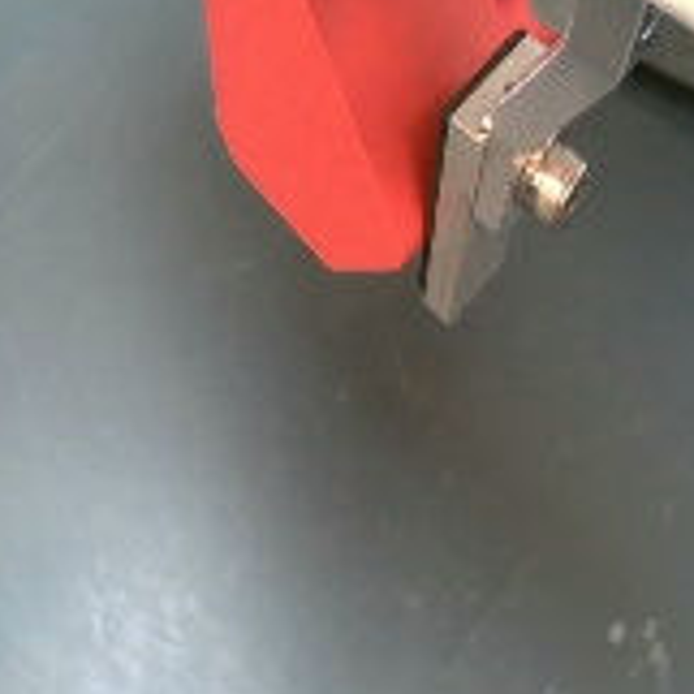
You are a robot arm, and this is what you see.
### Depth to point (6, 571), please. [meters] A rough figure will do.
about 0.16 meters

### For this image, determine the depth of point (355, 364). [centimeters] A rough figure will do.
about 19 centimeters

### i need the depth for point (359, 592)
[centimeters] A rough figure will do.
about 17 centimeters

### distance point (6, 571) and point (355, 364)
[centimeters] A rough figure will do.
about 10 centimeters

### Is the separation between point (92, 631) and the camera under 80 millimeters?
no

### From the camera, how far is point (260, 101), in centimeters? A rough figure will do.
about 13 centimeters

